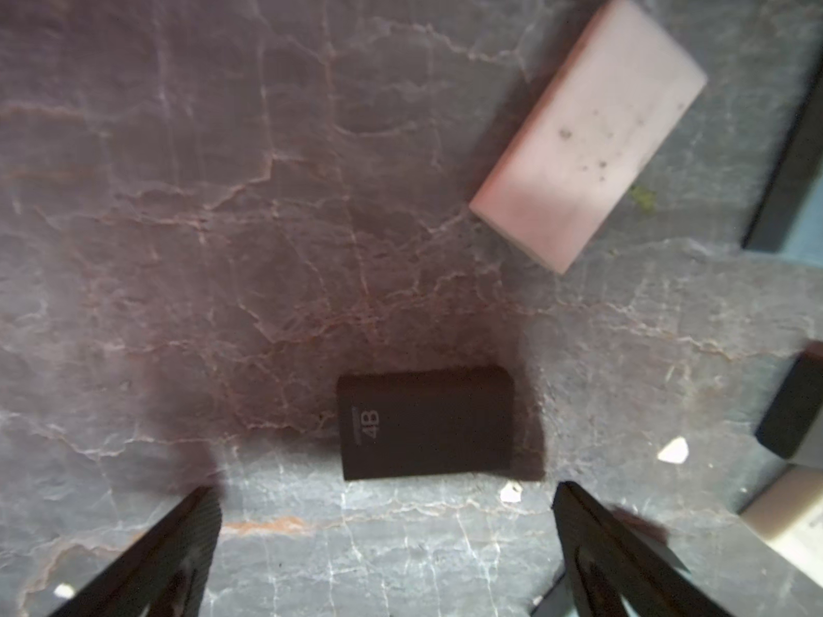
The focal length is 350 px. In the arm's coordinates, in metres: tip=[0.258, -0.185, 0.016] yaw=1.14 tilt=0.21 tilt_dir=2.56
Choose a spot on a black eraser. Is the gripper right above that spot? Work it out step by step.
Black eraser: at (424, 424)
Spot straight below the gripper: (385, 481)
Error right in the image ≈ 0.009 m
Error up in the image ≈ 0.024 m
Image right, in the arm's axes = (cos(yaw), sin(yaw)) = (cos(1.14), sin(1.14)) = (0.418, 0.909)
Image up, in the arm's axes = (-sin(yaw), cos(yaw)) = (-0.909, 0.418)
Move = error right · image right + error up · image up = 0.009 · (0.418, 0.909) + 0.024 · (-0.909, 0.418) = (-0.018, 0.018) m
Goal = tip + move = (0.258, -0.185) + (-0.018, 0.018) = (0.240, -0.167) m
Distance to move = √((-0.018)² + 0.018²) = 0.025 m
Lined up (within 0.02 m)? 0.025 ≥ 0.02, so no
